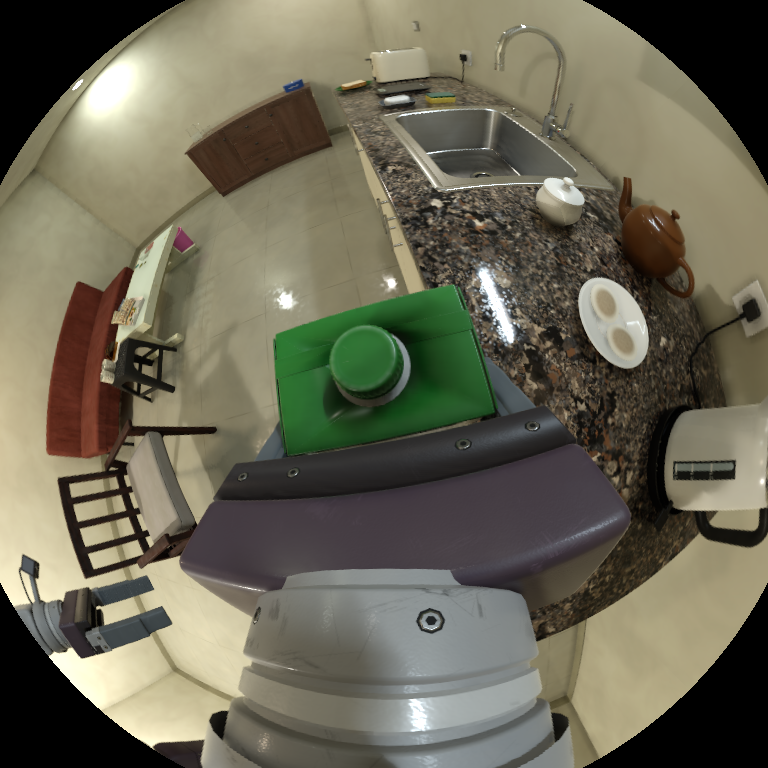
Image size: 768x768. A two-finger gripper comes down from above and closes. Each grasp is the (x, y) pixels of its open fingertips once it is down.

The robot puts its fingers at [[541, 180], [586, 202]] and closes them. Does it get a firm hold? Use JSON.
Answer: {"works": true}

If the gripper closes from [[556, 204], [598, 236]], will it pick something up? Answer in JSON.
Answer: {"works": false, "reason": "finger_hits_object"}

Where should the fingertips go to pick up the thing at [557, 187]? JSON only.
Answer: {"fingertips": [[542, 179], [583, 209]]}

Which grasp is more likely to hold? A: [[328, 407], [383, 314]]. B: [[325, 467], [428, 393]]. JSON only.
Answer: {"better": "A", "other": "slips"}

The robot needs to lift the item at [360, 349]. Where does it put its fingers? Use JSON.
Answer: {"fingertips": [[323, 406], [417, 327]]}

